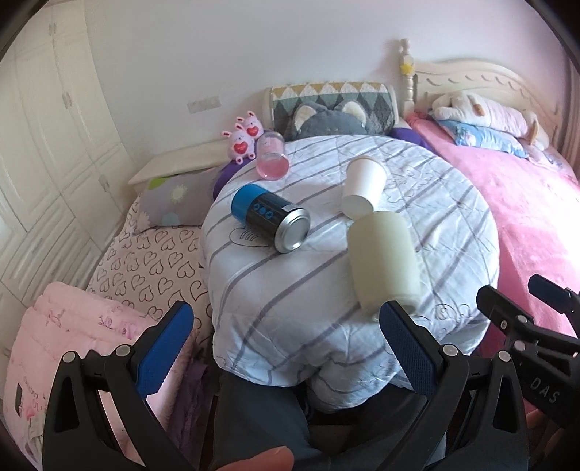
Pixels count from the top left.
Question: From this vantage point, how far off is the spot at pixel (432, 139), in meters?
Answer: The spot at pixel (432, 139) sits about 0.871 meters away.

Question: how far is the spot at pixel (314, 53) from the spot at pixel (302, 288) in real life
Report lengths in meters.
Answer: Roughly 1.335 meters.

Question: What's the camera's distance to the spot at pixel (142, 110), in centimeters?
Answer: Approximately 129.9 centimeters.

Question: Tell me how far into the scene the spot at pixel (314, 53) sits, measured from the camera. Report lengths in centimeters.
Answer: About 98.3 centimeters.

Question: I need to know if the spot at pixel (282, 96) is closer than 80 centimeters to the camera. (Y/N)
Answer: N

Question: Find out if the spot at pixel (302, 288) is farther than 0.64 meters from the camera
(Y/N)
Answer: N

